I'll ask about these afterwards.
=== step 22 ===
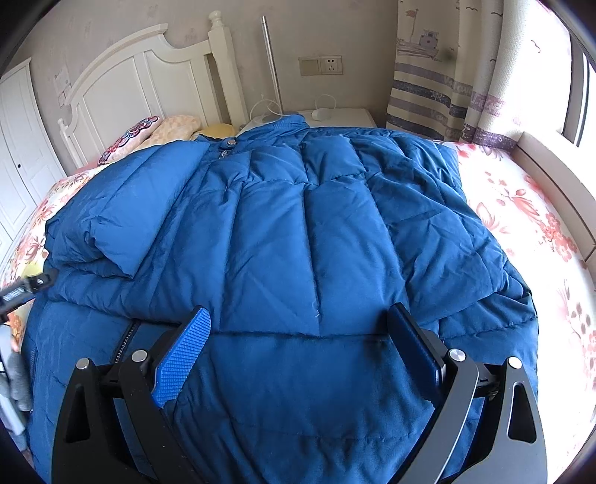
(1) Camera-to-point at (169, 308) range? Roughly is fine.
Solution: 12 cm
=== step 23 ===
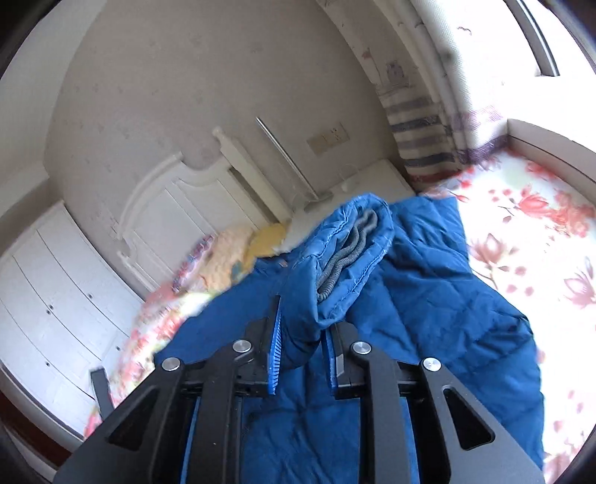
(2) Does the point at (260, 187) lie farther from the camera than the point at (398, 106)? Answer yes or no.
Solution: Yes
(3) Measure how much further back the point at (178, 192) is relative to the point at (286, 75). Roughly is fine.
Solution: 36 cm
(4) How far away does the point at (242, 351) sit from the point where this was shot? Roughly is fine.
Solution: 7 cm
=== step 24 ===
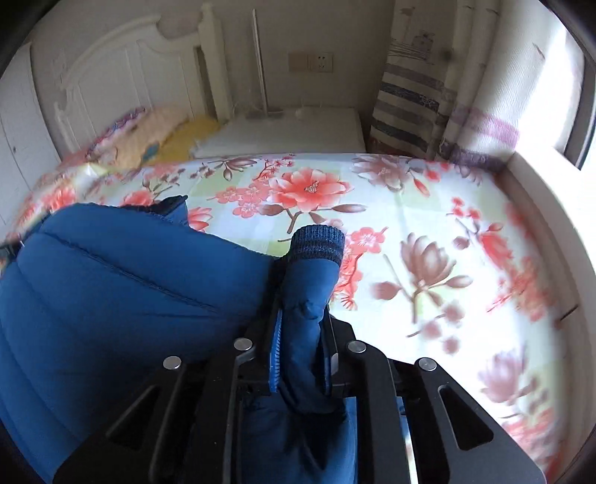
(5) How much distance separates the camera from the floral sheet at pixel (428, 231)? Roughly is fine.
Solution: 19 cm
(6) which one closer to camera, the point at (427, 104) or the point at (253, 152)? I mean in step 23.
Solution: The point at (427, 104)
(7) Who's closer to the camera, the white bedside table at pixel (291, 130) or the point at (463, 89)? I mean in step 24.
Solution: The point at (463, 89)
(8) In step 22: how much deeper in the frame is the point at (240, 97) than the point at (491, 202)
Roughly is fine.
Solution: 63 cm
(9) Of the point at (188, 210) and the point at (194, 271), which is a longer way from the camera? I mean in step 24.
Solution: The point at (188, 210)
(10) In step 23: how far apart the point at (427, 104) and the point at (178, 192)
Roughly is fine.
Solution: 123 cm
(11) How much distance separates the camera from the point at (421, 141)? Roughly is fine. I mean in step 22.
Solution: 20 cm
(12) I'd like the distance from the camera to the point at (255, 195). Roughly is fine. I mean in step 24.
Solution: 24 cm
